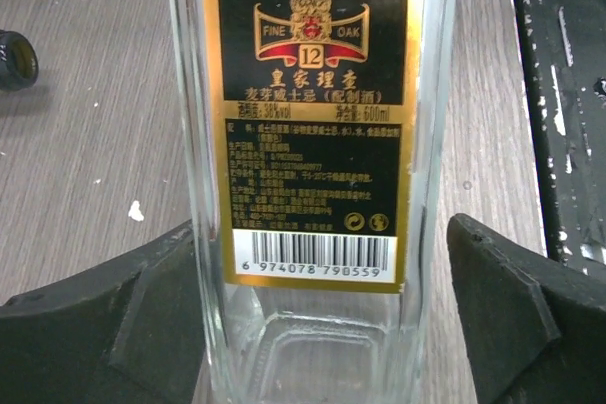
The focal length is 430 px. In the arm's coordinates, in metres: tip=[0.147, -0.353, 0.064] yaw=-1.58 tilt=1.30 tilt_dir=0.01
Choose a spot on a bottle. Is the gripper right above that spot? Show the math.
Bottle: pixel (313, 8)
Where the gripper would land: (336, 220)
Error right in the image ≈ 0.001 m
Error up in the image ≈ 0.020 m
Image right, in the arm's axes = (cos(yaw), sin(yaw)) = (cos(-1.58), sin(-1.58)) = (-0.009, -1.000)
Image up, in the arm's axes = (-sin(yaw), cos(yaw)) = (1.000, -0.009)
Move = error right × image right + error up × image up = 0.001 × (-0.009, -1.000) + 0.020 × (1.000, -0.009) = (0.020, -0.001) m
New position = tip + move = (0.147, -0.353) + (0.020, -0.001) = (0.167, -0.354) m
Distance to move = √(0.020² + (-0.001)²) = 0.02002 m
Lined up (within 0.02 m)? 0.02002 ≥ 0.02, so no
